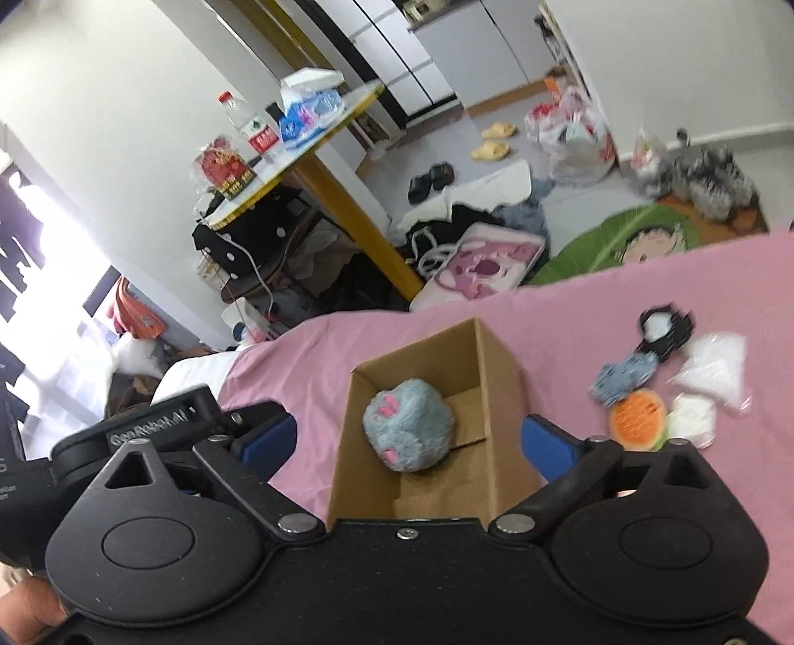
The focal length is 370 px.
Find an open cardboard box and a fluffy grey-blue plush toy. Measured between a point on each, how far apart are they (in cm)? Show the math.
Open cardboard box: pixel (496, 362), depth ≈ 29.8 cm
Fluffy grey-blue plush toy: pixel (410, 429), depth ≈ 31.6 cm
Gap across the image ≈ 9.4 cm
Depth gap = 31.6 − 29.8 = 1.8 cm
Total distance = √(gap across the image² + depth gap²) = √(9.4² + 1.8²) = 9.6 cm
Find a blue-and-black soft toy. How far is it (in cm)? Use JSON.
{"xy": [640, 357], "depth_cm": 27.3}
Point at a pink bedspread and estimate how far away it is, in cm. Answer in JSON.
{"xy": [645, 288], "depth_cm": 31.9}
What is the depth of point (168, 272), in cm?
121.4
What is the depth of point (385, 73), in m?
2.34
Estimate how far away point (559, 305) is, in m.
0.38
